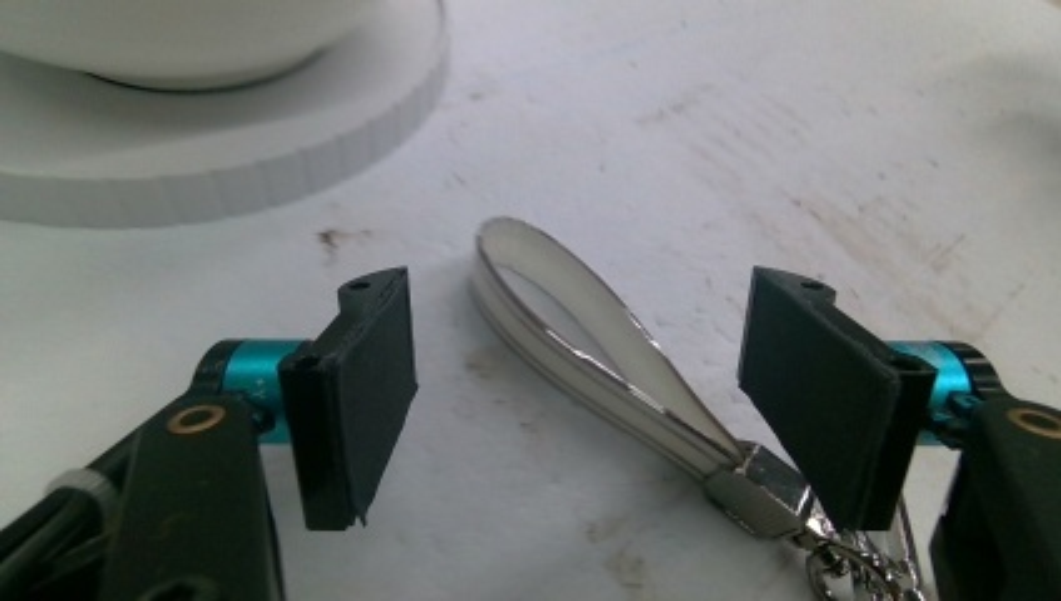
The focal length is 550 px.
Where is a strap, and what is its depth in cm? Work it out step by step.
Position in the image: (639, 394)
Endpoints: (479, 242), (726, 469)
Apparent span = sqrt((726 - 479)^2 + (469 - 242)^2) = 335 px
Actual span ≈ 8.0 cm
Depth = focal length * actual span / apparent span = 550 * 8.0 / 335 = 13.1 cm
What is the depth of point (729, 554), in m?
0.111
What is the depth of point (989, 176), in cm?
21.6
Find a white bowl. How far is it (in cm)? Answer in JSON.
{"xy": [163, 43], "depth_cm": 10.8}
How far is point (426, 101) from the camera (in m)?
0.168
